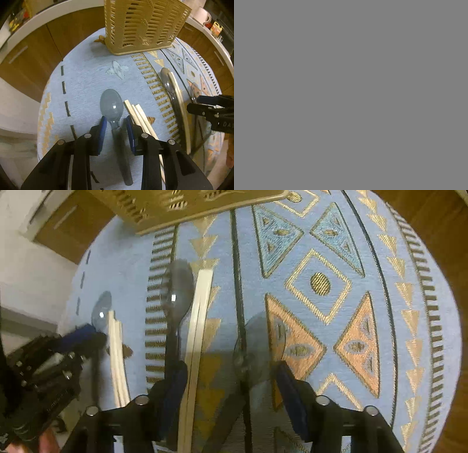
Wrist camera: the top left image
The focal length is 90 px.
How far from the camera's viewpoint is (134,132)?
0.278 ft

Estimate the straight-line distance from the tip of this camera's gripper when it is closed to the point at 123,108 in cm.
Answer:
2.1

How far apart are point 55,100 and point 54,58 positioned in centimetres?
30.3

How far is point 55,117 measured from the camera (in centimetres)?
12.5

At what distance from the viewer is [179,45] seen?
0.689 ft

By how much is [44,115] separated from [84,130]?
8.6cm

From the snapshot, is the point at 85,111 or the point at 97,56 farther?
the point at 97,56

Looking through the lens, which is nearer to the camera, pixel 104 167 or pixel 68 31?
pixel 104 167

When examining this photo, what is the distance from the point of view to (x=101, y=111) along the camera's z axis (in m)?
0.133

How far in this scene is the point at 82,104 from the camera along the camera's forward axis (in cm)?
13.5

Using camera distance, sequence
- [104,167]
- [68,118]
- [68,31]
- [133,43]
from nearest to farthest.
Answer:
[104,167] → [68,118] → [133,43] → [68,31]

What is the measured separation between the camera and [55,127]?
0.391 ft

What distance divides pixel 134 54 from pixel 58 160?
0.205 metres

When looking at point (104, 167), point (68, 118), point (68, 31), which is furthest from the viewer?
point (68, 31)

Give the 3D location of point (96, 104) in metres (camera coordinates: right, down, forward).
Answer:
(-0.032, 0.012, 0.136)

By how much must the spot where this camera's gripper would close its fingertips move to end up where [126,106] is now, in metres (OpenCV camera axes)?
(0.015, -0.020, 0.006)

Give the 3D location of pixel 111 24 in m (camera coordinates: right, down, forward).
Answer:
(-0.009, -0.120, 0.112)

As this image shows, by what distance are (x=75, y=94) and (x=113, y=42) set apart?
11.6cm

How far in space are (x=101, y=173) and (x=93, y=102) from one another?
117 mm

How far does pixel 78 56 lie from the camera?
166mm

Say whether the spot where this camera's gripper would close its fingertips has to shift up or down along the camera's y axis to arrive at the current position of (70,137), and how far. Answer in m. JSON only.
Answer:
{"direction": "down", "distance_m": 0.028}

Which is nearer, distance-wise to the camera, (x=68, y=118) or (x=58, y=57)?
(x=68, y=118)

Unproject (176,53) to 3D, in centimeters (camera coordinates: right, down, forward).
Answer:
(16.8, -12.1, 19.0)

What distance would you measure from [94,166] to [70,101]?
0.362 ft

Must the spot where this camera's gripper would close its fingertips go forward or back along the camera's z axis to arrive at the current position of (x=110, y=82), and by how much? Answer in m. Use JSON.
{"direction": "forward", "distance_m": 0.019}

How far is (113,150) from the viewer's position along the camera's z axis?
115 mm

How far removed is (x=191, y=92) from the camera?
0.153 metres
